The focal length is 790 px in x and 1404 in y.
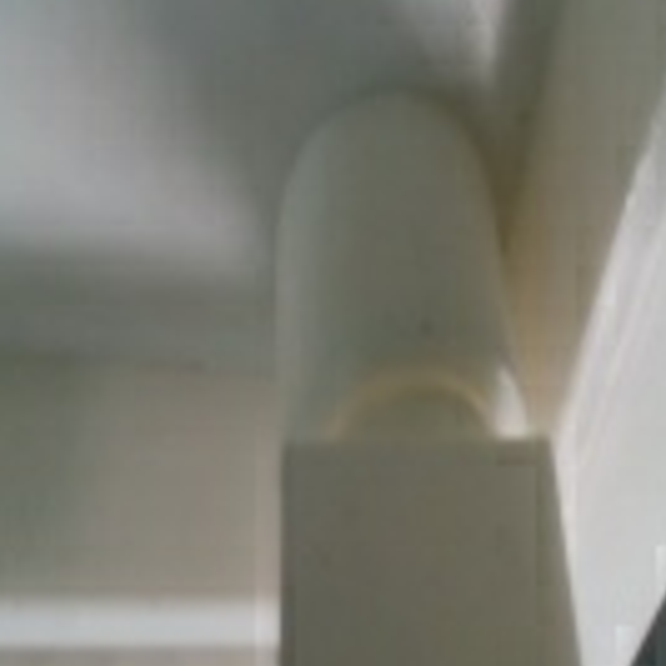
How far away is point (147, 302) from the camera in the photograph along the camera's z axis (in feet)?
0.412

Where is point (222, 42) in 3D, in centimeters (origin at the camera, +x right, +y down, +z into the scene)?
(-1.4, -2.1, 10.6)

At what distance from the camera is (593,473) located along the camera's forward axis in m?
0.107

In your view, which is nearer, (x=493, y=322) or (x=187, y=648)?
(x=493, y=322)

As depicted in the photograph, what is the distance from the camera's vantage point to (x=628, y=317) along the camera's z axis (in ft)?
0.307

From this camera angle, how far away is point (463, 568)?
8.6cm

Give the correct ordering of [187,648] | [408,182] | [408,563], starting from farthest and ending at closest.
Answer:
[187,648], [408,182], [408,563]

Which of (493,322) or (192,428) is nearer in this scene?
(493,322)

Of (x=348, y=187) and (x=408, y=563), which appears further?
(x=348, y=187)

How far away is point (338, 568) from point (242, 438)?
1.93 inches

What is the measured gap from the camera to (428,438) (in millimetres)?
91

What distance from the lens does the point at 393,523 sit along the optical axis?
0.088 meters

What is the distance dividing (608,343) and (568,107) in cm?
1.9

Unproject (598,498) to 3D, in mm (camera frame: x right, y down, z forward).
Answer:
(38, 13, 110)

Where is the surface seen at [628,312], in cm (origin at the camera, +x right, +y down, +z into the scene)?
(3.6, -0.1, 9.3)

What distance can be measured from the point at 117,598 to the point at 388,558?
0.173 feet

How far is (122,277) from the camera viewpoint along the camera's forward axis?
123 mm

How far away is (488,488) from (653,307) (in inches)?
0.95

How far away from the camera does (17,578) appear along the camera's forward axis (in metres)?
0.121

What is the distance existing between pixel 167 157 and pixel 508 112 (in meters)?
0.048

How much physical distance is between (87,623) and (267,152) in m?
0.049

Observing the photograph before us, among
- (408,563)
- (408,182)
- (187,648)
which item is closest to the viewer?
(408,563)

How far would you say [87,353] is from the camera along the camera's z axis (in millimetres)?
130
